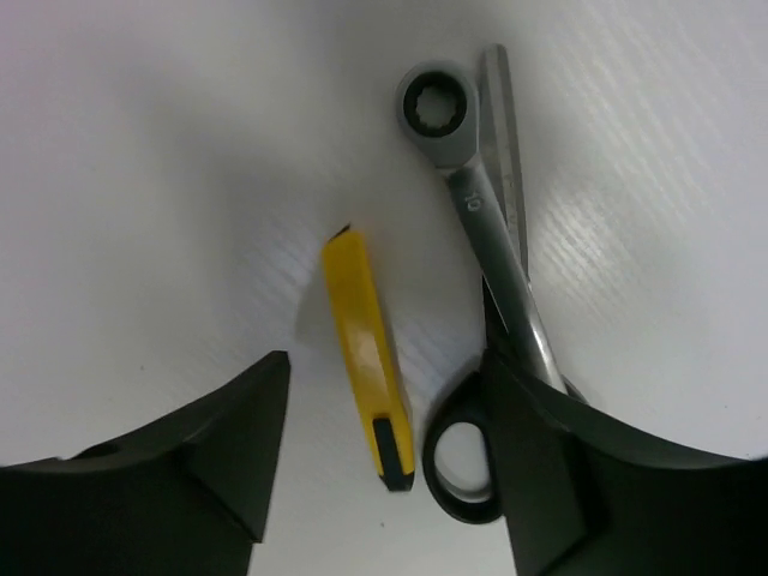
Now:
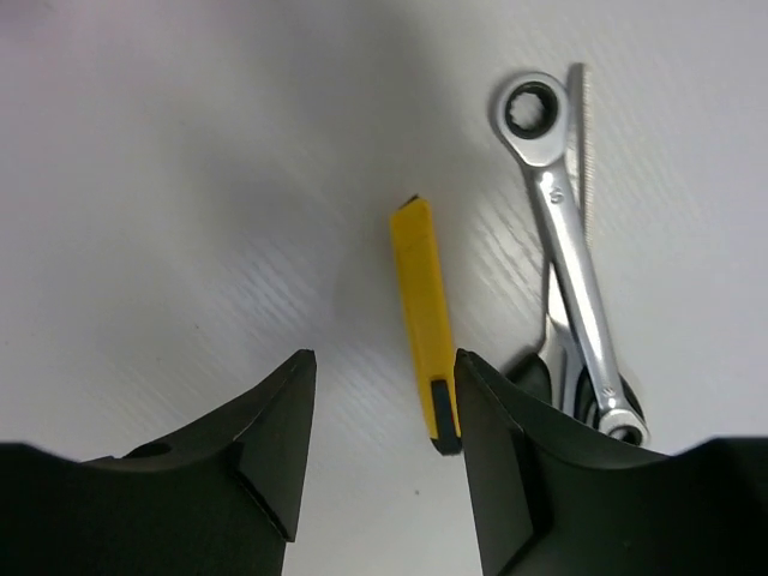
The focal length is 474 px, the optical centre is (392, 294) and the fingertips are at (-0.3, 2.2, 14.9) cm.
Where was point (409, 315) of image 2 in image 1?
[347, 353]
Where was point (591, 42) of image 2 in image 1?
[505, 21]
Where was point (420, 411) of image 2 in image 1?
[367, 448]
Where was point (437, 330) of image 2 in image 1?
[371, 366]
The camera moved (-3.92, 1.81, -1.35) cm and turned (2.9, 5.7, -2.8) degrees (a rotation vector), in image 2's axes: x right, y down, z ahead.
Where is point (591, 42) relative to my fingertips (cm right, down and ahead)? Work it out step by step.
Match in image 1: (505, 21)
Lens distortion: small
With the camera's turn undone = (505, 21) rotated by (-2.9, -5.7, 2.8) degrees = (466, 61)
Shift in x = 466 - 591 = -125 px
Pixels from centre = 466 - 392 = 74 px
Depth = (focal length × move right - pixels from centre × move ahead) / shift = (474 × (-3.92) - 74 × (-1.35)) / (-125) = (-1858.08 - (-99.9)) / (-125) = -1758.18 / (-125) = 14.1 cm
Right of the camera = (x - centre x) × depth / focal length = (591 - 392) × 14.1 / 474 = 5.9 cm
Down from the camera = (y - centre y) × depth / focal length = (42 - 294) × 14.1 / 474 = -7.5 cm
Offset = (right, down, depth) - fingertips = (5.9, -7.5, 14.1) - (-0.3, 2.2, 14.9) = (6.2, -9.7, -0.8) cm
If I closed now, would that point be between the fingertips? no
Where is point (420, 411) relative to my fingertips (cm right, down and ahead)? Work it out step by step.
Match in image 1: (367, 448)
Lens distortion: small
With the camera's turn undone = (367, 448) rotated by (-2.9, -5.7, 2.8) degrees = (310, 474)
Shift in x = 310 - 420 = -110 px
Pixels from centre = 310 - 392 = -82 px
Depth = (focal length × move right - pixels from centre × move ahead) / shift = (474 × (-3.92) - (-82) × (-1.35)) / (-110) = (-1858.08 - 110.7) / (-110) = -1968.78 / (-110) = 17.9 cm
Right of the camera = (x - centre x) × depth / focal length = (420 - 392) × 17.9 / 474 = 1.1 cm
Down from the camera = (y - centre y) × depth / focal length = (411 - 294) × 17.9 / 474 = 4.4 cm
Offset = (right, down, depth) - fingertips = (1.1, 4.4, 17.9) - (-0.3, 2.2, 14.9) = (1.4, 2.2, 3.0) cm
If I closed now, would that point be between the fingertips? no
